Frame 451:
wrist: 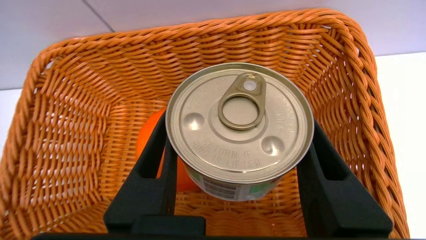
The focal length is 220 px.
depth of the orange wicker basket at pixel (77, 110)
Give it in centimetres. 23 centimetres
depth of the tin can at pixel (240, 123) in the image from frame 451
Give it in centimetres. 10 centimetres
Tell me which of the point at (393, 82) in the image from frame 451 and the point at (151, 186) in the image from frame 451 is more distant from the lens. the point at (393, 82) in the image from frame 451
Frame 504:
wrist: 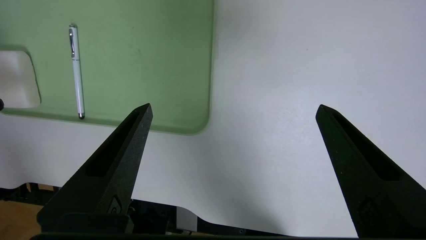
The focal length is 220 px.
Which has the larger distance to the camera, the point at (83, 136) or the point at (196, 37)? the point at (83, 136)
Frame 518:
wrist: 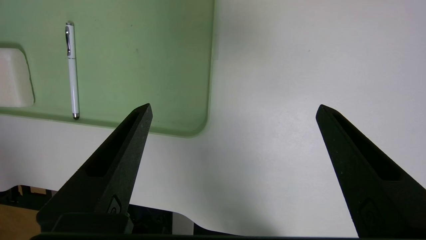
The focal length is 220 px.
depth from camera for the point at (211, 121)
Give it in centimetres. 31 centimetres
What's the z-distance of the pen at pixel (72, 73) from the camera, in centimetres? 32 centimetres
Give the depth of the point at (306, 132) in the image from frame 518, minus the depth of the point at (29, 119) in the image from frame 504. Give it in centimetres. -6 centimetres
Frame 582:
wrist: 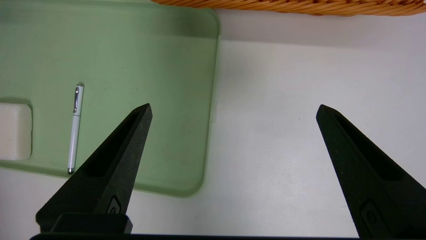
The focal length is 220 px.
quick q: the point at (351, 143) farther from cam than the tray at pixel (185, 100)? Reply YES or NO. NO
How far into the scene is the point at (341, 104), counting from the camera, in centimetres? 30 centimetres
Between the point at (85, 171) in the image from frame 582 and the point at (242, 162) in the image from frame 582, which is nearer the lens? the point at (85, 171) in the image from frame 582
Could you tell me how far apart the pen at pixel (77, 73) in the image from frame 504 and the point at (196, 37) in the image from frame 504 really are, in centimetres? 19 centimetres
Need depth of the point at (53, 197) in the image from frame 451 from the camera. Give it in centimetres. 20 centimetres
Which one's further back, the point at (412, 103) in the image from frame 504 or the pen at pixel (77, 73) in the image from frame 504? the pen at pixel (77, 73) in the image from frame 504
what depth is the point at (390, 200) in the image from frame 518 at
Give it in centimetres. 7 centimetres
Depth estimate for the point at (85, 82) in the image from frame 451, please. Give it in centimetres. 24 centimetres
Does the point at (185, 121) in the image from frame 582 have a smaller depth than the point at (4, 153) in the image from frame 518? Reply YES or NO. YES
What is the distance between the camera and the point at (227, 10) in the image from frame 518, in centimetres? 28 centimetres
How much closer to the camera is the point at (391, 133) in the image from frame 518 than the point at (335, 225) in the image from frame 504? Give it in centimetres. 5 centimetres
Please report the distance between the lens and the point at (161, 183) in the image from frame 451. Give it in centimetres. 9 centimetres
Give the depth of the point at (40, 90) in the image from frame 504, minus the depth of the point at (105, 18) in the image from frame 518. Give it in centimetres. 5 centimetres
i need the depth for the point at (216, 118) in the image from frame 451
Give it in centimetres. 10 centimetres
